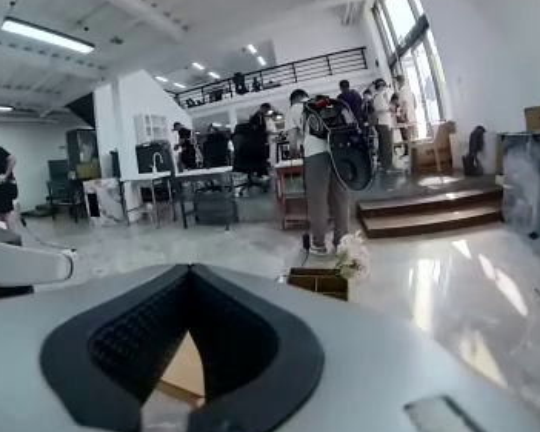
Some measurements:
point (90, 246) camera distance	7.7 feet.
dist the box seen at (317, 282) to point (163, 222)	10.2 feet.
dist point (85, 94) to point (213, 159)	9.6 feet.
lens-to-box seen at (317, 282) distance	2.6 feet.
